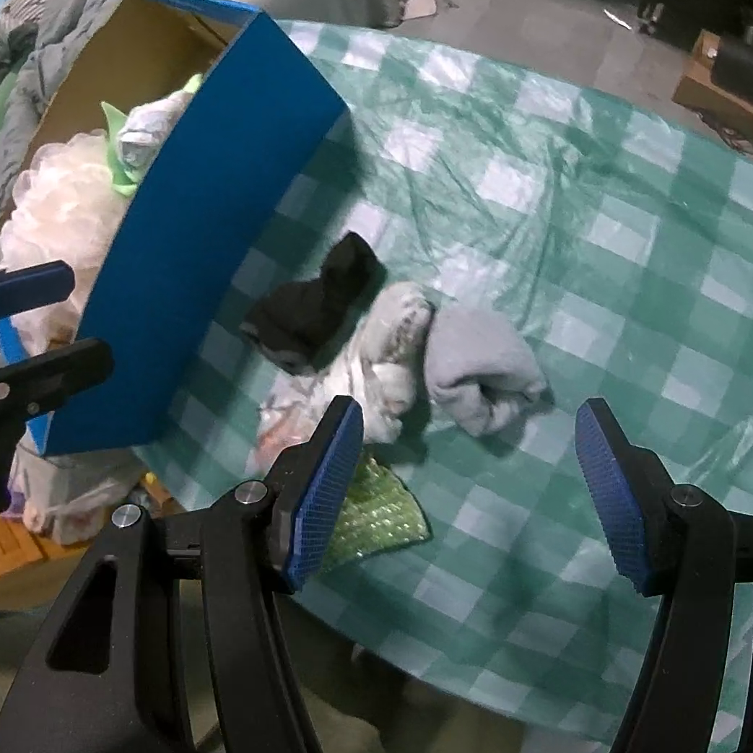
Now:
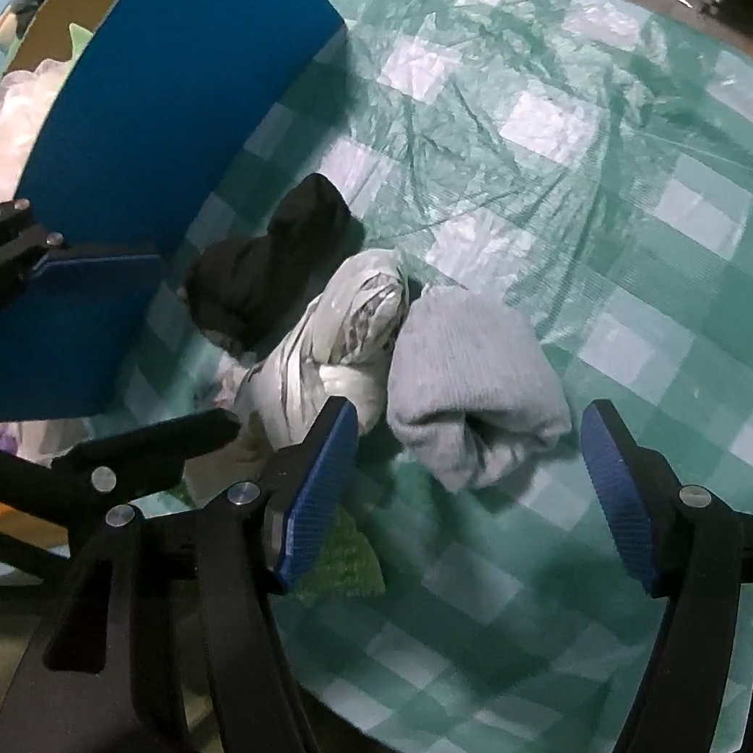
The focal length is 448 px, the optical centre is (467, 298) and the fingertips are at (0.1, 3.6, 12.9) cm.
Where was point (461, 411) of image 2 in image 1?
[477, 376]
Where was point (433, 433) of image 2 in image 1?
[461, 392]
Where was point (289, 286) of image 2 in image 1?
[335, 316]
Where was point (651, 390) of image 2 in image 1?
[599, 358]
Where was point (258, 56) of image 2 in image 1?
[286, 140]
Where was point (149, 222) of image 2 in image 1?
[205, 275]
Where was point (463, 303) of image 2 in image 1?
[469, 311]
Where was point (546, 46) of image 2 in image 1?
[504, 124]
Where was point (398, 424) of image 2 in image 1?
[438, 389]
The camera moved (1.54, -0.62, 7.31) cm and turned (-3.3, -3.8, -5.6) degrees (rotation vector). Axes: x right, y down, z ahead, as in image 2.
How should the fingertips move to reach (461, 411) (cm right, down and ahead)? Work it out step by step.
Same point in image 1: (477, 376)
Lens distortion: small
Without the rotation = (477, 376) rotated by (3.3, 3.8, 5.6) degrees = (500, 352)
Parallax in y = 352 - 411 = -59 px
Pixels from centre = 352 - 298 = 54 px
Depth = (focal length * move down - pixels from centre * move ahead) / parallax = (448 * (-0.62) - 54 * 7.31) / (-59) = (-277.76 - 394.74) / (-59) = -672.5 / (-59) = 11.4 cm
Right of the camera = (x - centre x) * depth / focal length = (461 - 467) * 11.4 / 448 = -0.2 cm
Down from the camera = (y - centre y) * depth / focal length = (411 - 298) * 11.4 / 448 = 2.9 cm
From the fingertips = (right, down, depth) - fingertips = (-0.2, 2.9, 11.4) - (0.1, 3.6, 12.9) = (-0.3, -0.7, -1.5) cm
Would the fingertips close on that exact spot? maybe
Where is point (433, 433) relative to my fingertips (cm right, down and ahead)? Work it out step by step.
Same point in image 1: (461, 392)
Lens distortion: small
Without the rotation = (461, 392) rotated by (3.3, 3.8, 5.6) degrees = (483, 366)
Parallax in y = 366 - 433 = -67 px
Pixels from centre = 366 - 298 = 68 px
Depth = (focal length * move down - pixels from centre * move ahead) / parallax = (448 * (-0.62) - 68 * 7.31) / (-67) = (-277.76 - 497.08) / (-67) = -774.84 / (-67) = 11.6 cm
Right of the camera = (x - centre x) * depth / focal length = (433 - 467) * 11.6 / 448 = -0.9 cm
Down from the camera = (y - centre y) * depth / focal length = (433 - 298) * 11.6 / 448 = 3.5 cm
From the fingertips = (right, down, depth) - fingertips = (-0.9, 3.5, 11.6) - (0.1, 3.6, 12.9) = (-1.0, -0.1, -1.3) cm
Would the fingertips close on that exact spot? yes
